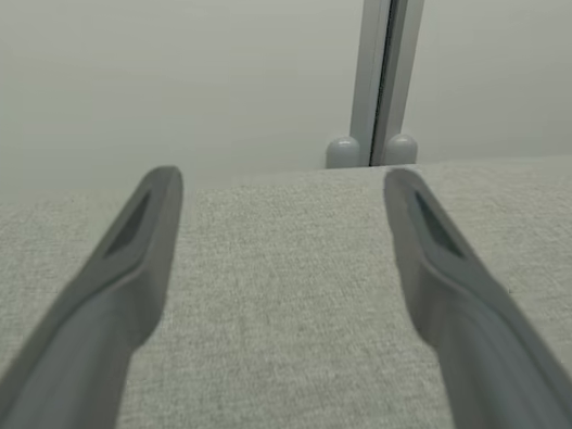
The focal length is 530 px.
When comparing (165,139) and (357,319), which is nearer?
(357,319)

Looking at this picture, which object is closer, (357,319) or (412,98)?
(357,319)

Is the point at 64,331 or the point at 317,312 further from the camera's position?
the point at 317,312

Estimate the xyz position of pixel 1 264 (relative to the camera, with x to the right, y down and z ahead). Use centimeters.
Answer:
(-11.9, 2.1, 22.8)

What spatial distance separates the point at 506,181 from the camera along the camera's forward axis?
0.306m

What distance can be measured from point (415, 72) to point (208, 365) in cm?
46.9

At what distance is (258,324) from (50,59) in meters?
0.407

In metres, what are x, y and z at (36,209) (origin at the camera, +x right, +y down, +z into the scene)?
(-0.125, -0.003, 0.271)

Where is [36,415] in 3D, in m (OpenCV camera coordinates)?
(-0.027, 0.021, 0.060)

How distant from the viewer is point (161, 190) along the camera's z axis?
9.4 centimetres

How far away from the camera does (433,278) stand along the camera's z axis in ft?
0.266

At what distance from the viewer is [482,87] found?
0.594 metres

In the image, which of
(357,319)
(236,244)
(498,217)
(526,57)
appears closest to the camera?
(357,319)

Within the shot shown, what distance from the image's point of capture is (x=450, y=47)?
1.830ft

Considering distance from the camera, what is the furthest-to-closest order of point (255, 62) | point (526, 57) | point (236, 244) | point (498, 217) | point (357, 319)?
point (526, 57) > point (255, 62) > point (498, 217) > point (236, 244) > point (357, 319)

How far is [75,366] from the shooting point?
66mm

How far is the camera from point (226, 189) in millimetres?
290

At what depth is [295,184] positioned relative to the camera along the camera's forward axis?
0.298m

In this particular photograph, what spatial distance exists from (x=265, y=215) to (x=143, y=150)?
0.334 m

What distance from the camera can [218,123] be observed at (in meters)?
0.559

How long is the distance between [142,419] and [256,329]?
0.048 meters

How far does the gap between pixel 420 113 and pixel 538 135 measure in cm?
16.7
